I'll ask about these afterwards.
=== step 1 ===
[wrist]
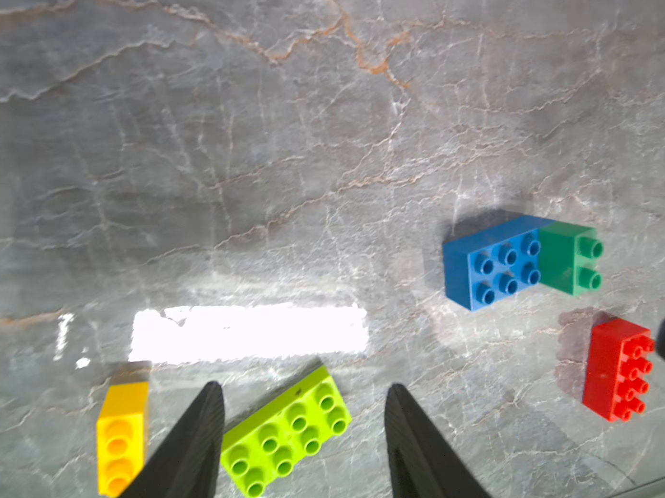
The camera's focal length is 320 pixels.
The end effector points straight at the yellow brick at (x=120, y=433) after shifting 0.067 metres left and 0.031 metres down.
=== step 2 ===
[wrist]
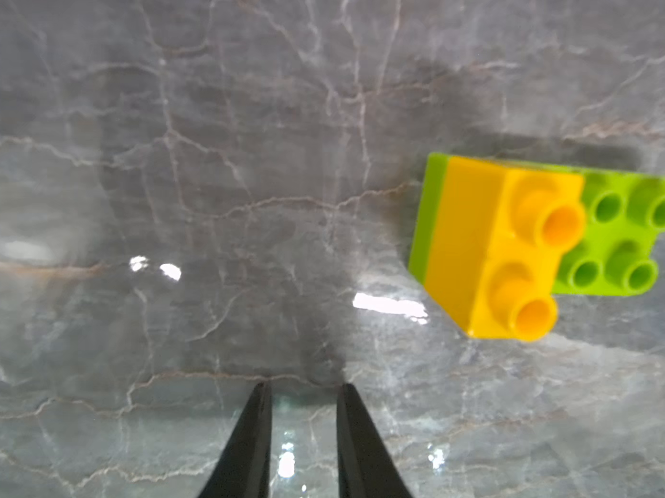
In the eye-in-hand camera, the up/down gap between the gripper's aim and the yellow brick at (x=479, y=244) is 0.056 metres up.
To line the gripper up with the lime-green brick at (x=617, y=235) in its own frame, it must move 0.050 metres up.
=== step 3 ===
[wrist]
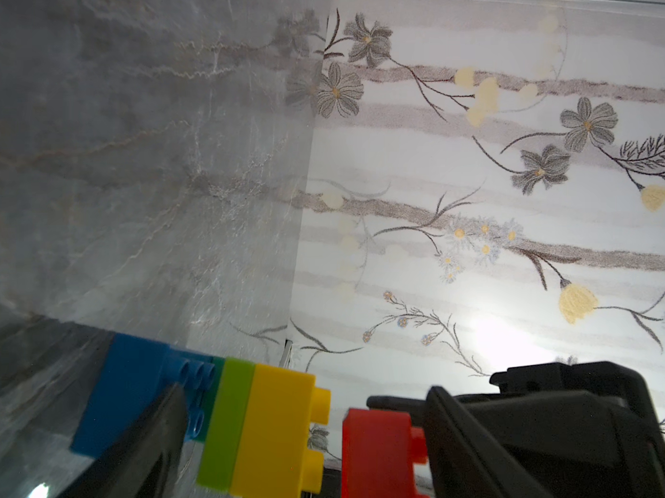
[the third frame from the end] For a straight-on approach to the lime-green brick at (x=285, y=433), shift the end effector 0.007 metres left and 0.070 metres down.
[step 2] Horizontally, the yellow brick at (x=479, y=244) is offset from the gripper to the right.
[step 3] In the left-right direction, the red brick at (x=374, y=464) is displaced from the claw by 0.023 metres right.
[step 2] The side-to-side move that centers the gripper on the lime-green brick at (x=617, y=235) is 0.077 metres right.
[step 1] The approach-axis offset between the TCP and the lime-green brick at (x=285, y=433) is 0.034 metres.
